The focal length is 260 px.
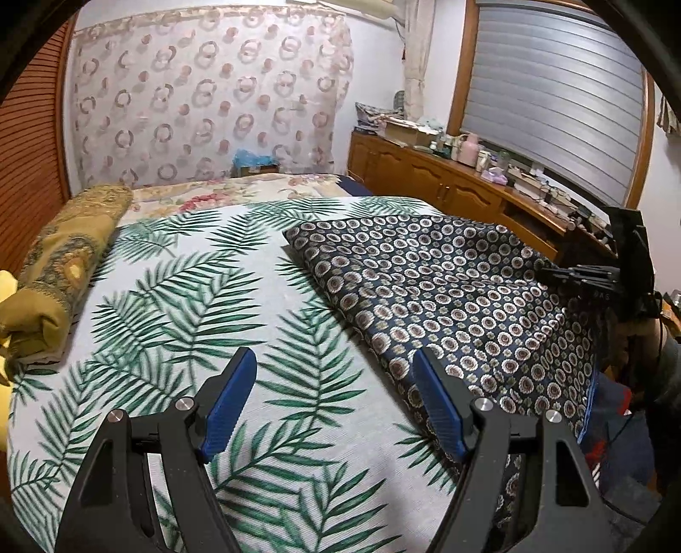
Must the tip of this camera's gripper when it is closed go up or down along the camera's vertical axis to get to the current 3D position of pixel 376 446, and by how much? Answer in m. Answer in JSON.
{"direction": "down", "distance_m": 0.063}

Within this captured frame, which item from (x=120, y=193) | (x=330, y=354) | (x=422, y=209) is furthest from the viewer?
(x=422, y=209)

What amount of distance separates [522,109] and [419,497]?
1.98 meters

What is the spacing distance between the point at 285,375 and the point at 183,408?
0.361 feet

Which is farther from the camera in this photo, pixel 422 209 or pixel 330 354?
pixel 422 209

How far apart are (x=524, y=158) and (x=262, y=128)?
187.6 centimetres

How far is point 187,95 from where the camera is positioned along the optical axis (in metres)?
1.25

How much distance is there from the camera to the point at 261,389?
0.16 meters

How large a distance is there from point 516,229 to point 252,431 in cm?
143.5

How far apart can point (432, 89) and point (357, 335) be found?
229.4 centimetres

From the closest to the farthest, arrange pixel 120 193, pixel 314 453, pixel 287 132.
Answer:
pixel 314 453 < pixel 120 193 < pixel 287 132

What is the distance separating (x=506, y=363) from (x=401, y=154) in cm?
179.0

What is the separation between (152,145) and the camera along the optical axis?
134.3cm

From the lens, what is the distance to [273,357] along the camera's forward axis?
185 millimetres

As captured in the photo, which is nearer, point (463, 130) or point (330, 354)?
point (330, 354)

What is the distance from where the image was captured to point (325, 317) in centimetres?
22.3

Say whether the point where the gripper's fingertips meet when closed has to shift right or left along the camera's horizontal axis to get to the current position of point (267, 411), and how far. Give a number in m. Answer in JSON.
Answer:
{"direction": "left", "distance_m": 0.042}

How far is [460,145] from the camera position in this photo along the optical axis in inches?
57.94

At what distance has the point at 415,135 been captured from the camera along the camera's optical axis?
151.5 centimetres

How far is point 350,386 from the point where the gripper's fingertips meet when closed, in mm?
58

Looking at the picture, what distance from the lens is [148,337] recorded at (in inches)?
6.84

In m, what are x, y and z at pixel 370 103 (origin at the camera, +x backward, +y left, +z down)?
(-1.921, -0.334, -1.666)

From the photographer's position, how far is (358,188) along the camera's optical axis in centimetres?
135.4

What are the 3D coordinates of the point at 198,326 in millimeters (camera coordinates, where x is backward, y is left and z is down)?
(-192, 109, 30)

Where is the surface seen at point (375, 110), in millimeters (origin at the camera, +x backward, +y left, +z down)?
(-1850, -356, -1518)

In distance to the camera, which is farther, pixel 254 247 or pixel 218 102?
pixel 218 102

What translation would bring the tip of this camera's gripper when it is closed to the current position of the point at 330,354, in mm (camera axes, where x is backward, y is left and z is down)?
(-64, 2, 14)
